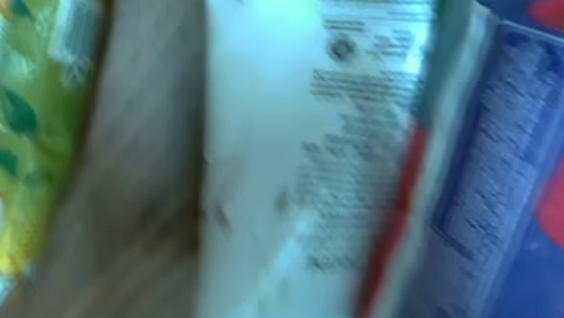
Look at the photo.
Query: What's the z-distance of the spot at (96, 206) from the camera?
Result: The range from the camera to the spot at (96, 206) is 191 millimetres.
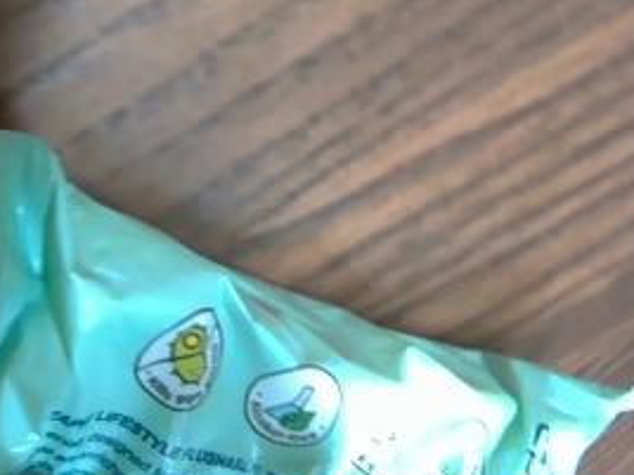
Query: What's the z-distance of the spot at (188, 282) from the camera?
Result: The range from the camera to the spot at (188, 282) is 94 millimetres.
